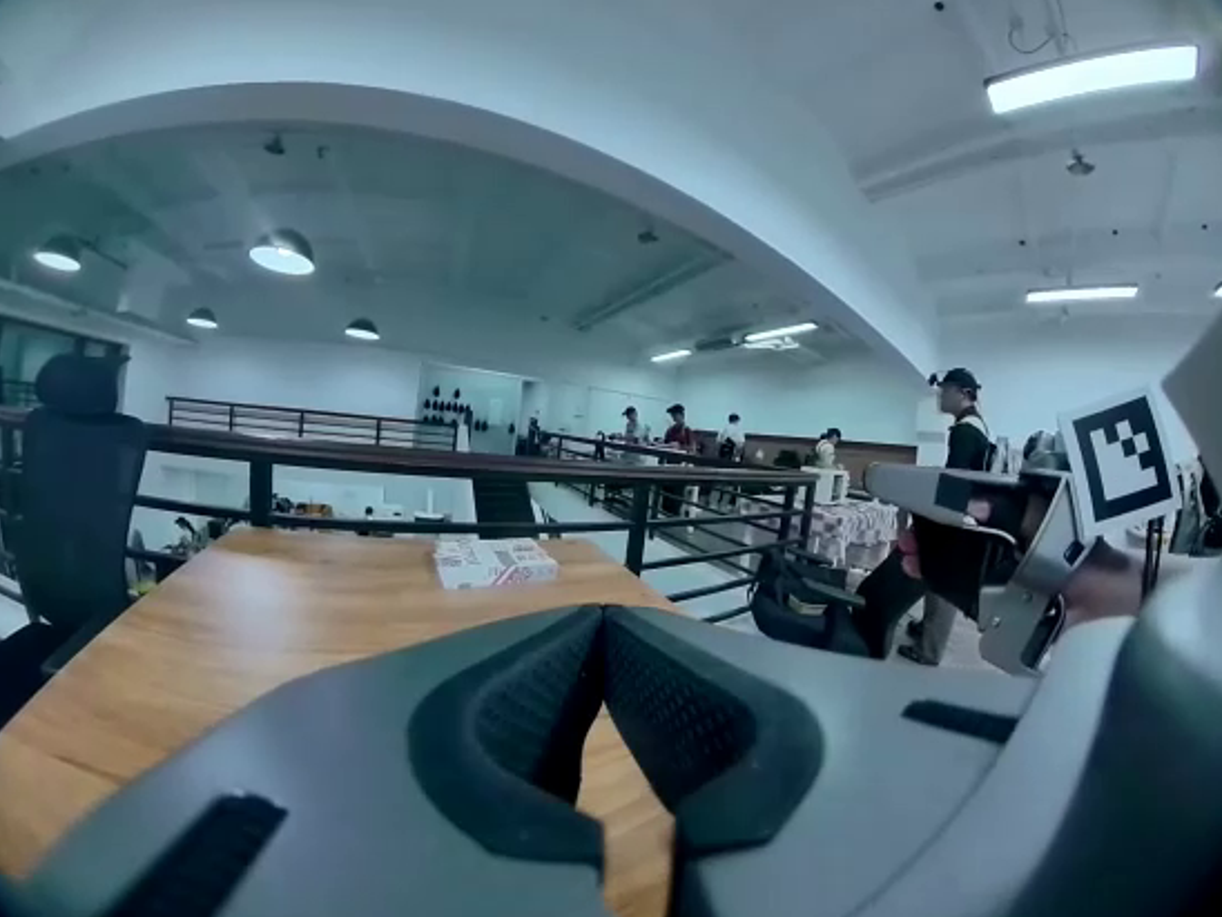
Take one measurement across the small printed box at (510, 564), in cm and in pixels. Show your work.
Actual size ≈ 27.3 cm
Edges: (435, 564), (556, 564)
Size in pixels = 556 − 435 = 121 px
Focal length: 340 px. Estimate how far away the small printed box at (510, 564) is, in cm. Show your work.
Depth = focal length × actual size / size in pixels = 340 × 27.3 / 121 = 76.7 cm
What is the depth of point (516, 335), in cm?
749.7
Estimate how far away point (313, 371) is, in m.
5.990
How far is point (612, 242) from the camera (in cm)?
495.7
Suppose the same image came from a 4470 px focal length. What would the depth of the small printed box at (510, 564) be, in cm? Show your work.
Depth = focal length × actual size / size in pixels = 4470 × 27.3 / 121 = 1008.5 cm
